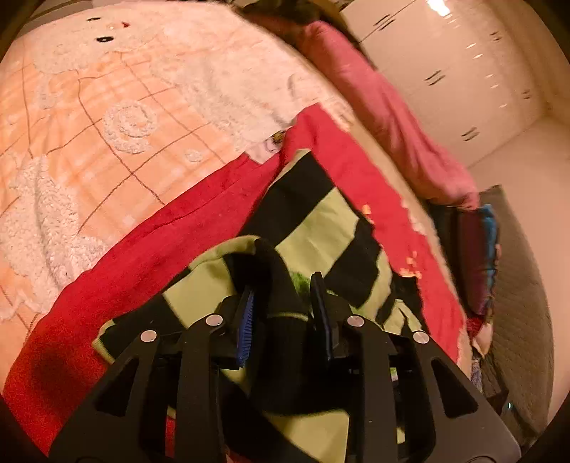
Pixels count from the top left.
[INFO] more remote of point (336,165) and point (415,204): Point (415,204).
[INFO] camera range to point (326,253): 6.7 in.
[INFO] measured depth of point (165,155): 6.6 in.
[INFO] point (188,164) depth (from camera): 7.0 in.
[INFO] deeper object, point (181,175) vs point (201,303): Point (181,175).
